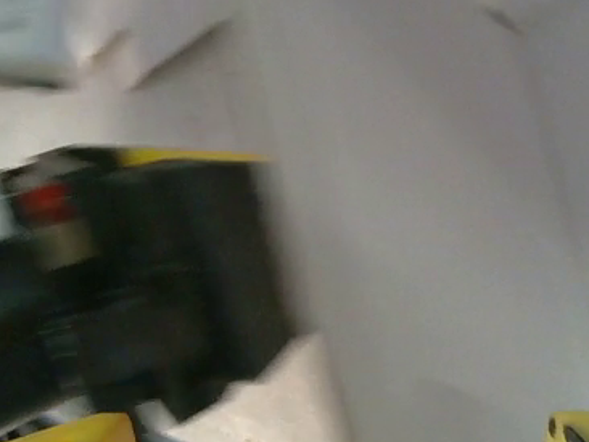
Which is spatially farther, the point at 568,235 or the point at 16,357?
the point at 568,235

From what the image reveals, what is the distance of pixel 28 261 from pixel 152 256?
0.102ft

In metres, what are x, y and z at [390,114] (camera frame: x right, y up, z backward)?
(0.045, 0.050, -0.293)

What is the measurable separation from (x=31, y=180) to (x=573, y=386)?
231 millimetres

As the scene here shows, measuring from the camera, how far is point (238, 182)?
156mm

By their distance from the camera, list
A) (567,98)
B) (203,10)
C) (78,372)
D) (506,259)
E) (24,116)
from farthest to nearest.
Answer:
(24,116), (203,10), (506,259), (567,98), (78,372)

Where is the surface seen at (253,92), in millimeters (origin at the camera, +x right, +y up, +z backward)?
(-21, 67, -330)

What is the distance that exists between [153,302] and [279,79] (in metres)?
0.195

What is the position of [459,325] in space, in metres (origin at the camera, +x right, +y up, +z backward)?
(0.077, -0.049, -0.292)

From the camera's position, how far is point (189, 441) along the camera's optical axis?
15.64 inches

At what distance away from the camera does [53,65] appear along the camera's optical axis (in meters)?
0.158

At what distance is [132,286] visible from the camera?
0.506 ft

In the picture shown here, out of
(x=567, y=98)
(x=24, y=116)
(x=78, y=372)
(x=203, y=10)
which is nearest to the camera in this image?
(x=78, y=372)

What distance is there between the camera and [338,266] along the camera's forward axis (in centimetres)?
32.1

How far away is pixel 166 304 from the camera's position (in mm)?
153

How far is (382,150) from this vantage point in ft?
0.977

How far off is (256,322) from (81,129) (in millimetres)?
282

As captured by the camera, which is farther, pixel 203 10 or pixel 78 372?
pixel 203 10

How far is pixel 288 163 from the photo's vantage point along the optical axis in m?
0.326

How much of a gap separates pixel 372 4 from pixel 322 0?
2.6 centimetres

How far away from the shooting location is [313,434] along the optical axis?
0.347m

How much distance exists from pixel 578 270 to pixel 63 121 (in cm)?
31.5

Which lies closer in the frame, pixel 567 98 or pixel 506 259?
pixel 567 98
